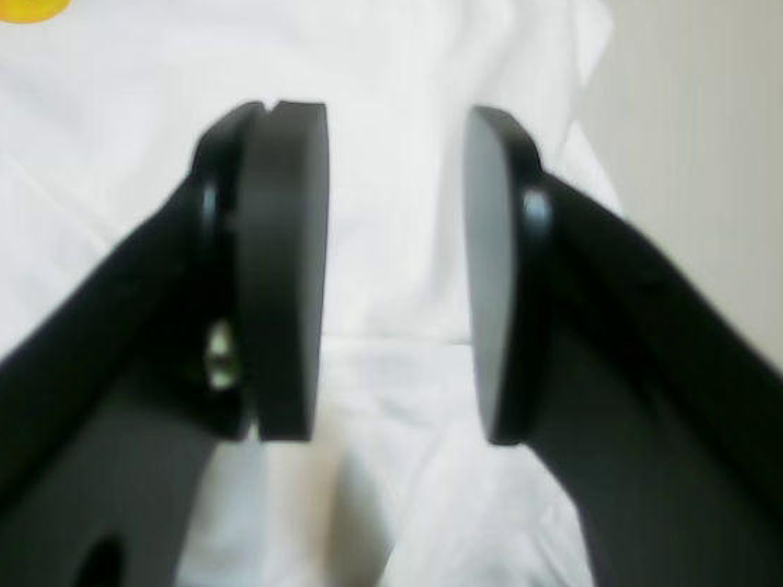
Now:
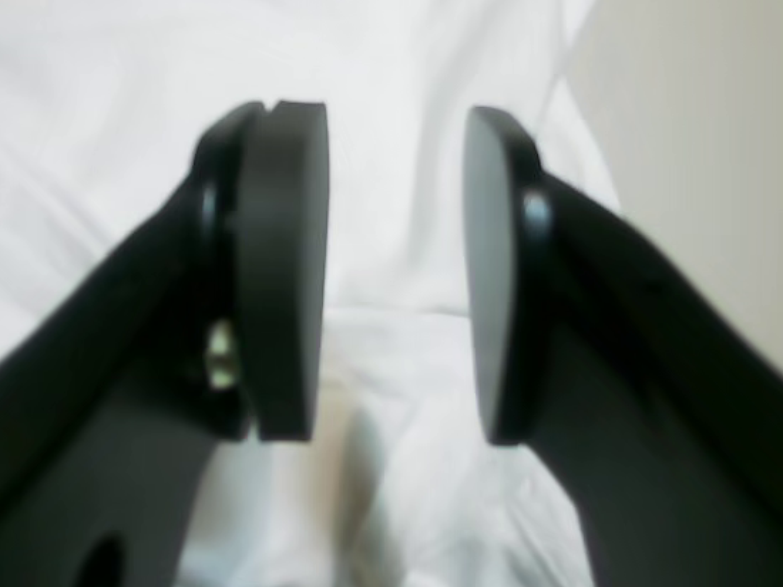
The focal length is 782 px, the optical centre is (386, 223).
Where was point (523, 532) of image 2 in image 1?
[547, 558]
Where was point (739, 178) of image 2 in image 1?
[747, 214]
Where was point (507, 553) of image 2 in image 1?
[532, 580]
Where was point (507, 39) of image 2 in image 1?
[523, 80]
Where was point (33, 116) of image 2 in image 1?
[71, 153]
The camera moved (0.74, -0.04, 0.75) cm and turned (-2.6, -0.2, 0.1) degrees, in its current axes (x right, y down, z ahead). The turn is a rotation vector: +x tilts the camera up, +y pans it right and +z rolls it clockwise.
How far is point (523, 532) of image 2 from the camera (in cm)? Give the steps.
Same point in image 1: (547, 558)
Lens distortion: small
With the camera's turn undone = (547, 558) rotated by (2.6, 0.2, -0.1) degrees = (547, 517)
Parallax in x = 547 - 523 = 24 px
Pixels from centre = 547 - 386 = 161 px
Depth = (focal length * move right - pixels from centre * move ahead) / parallax = (782 * 0.74 - 161 * 0.75) / 24 = (578.68 - 120.75) / 24 = 457.93 / 24 = 19.1 cm
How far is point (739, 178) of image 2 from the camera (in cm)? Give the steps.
Same point in image 1: (747, 214)
Lens distortion: small
With the camera's turn undone = (747, 214) rotated by (2.6, 0.2, -0.1) degrees = (751, 178)
Parallax in x = 751 - 739 = 12 px
Pixels from centre = 751 - 386 = 365 px
Depth = (focal length * move right - pixels from centre * move ahead) / parallax = (782 * 0.74 - 365 * 0.75) / 12 = (578.68 - 273.75) / 12 = 304.93 / 12 = 25.4 cm
